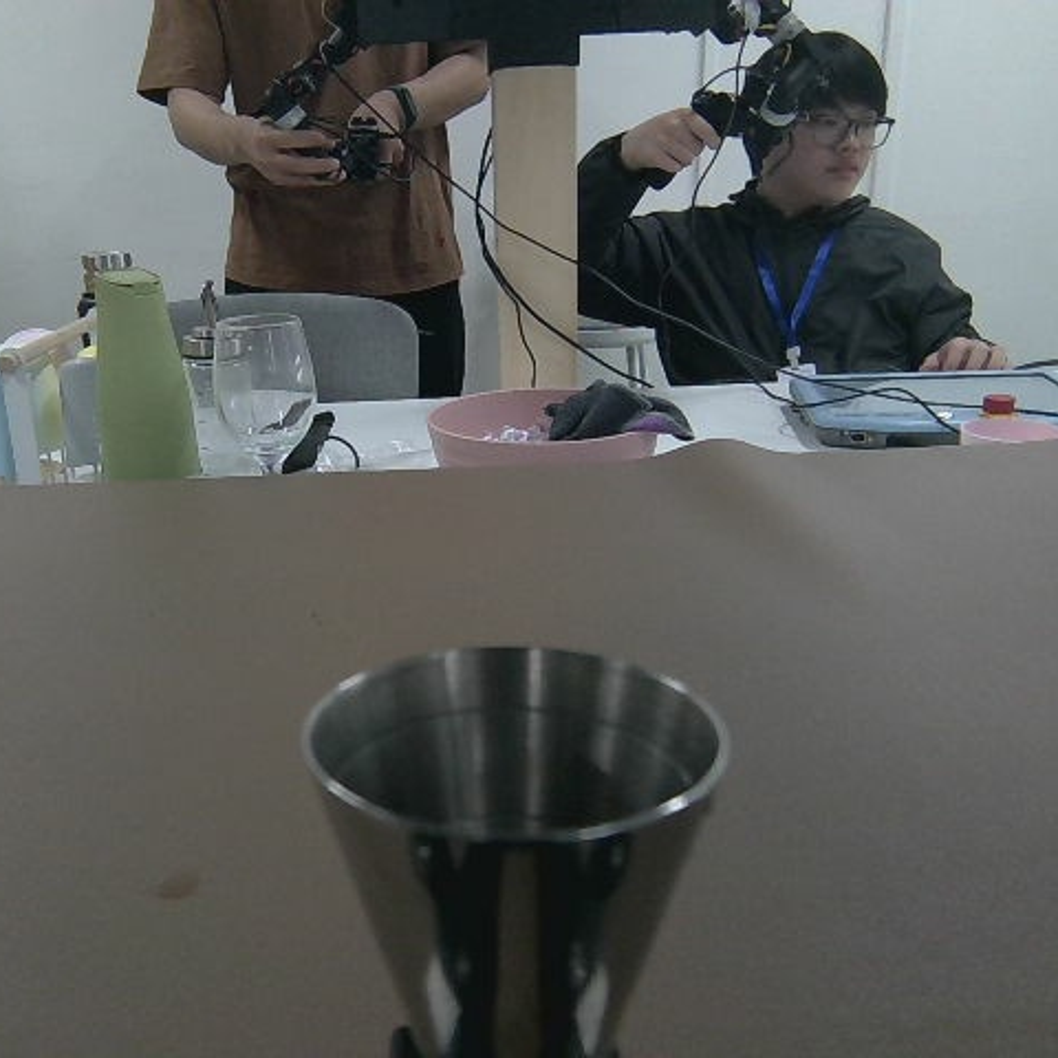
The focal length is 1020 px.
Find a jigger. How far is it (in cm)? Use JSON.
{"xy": [512, 792], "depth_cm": 14.6}
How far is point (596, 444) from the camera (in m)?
0.759
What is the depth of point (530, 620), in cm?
46.3
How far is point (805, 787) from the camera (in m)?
0.334
